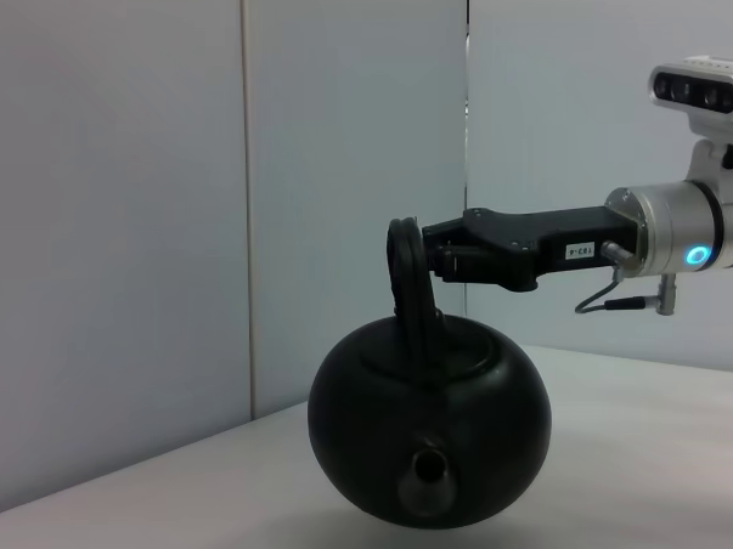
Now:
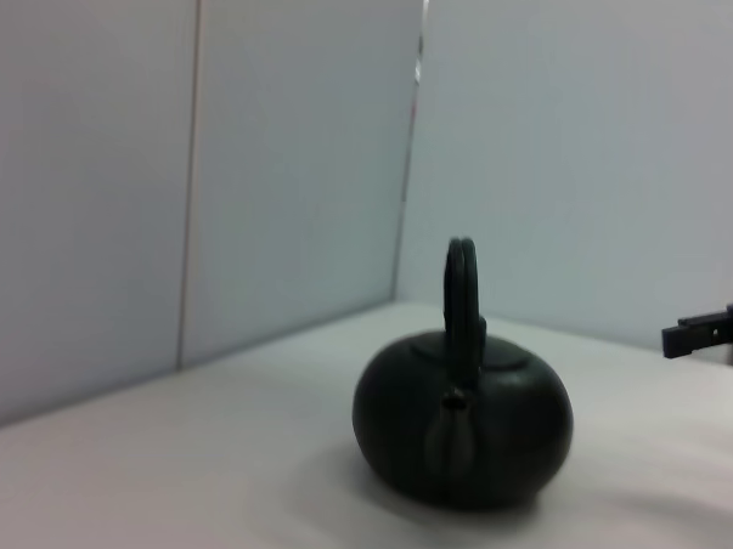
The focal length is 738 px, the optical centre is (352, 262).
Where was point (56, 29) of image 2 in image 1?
[99, 84]
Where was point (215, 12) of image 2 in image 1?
[247, 55]
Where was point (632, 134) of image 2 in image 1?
[673, 135]
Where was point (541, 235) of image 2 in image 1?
hidden
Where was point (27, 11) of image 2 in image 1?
[72, 70]
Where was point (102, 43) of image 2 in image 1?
[143, 93]
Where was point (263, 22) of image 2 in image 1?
[293, 60]
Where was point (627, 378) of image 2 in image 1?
[689, 382]
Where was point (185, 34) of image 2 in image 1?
[220, 78]
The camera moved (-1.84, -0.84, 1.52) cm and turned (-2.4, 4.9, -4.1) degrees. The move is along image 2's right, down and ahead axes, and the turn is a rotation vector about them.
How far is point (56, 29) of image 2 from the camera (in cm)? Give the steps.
Same point in image 1: (99, 84)
Lens distortion: small
Without the rotation = (99, 84) rotated by (2.4, -4.9, 4.1) degrees = (38, 24)
Parallax in x = 38 - 56 = -18 px
Pixels from centre = 38 - 352 = -314 px
Depth = (focal length * move right - pixels from centre * move ahead) / parallax = (738 * (-1.84) - (-314) * 1.52) / (-18) = (-1357.92 - (-477.28)) / (-18) = -880.64 / (-18) = 48.9 cm
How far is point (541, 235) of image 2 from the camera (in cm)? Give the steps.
Same point in image 1: hidden, so can't triangulate
Estimated depth ~ 87.1 cm
